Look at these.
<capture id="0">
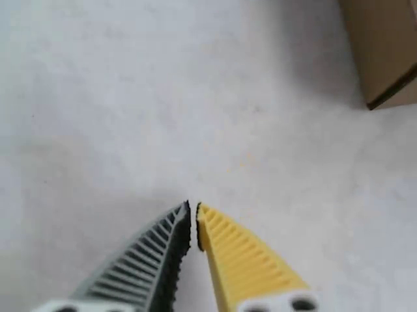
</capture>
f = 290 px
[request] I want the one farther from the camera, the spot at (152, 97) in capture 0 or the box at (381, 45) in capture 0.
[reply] The spot at (152, 97) in capture 0.
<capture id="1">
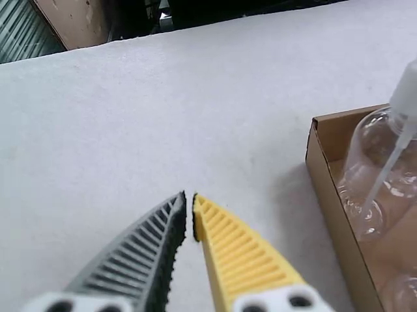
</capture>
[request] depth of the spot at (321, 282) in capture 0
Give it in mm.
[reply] 164 mm.
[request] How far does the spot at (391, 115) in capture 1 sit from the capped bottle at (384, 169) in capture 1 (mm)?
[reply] 27 mm.
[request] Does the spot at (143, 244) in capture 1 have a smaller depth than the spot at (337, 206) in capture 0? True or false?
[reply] True.
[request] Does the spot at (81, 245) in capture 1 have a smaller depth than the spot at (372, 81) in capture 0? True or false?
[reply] False.
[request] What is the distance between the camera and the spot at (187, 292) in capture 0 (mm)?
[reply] 171 mm.
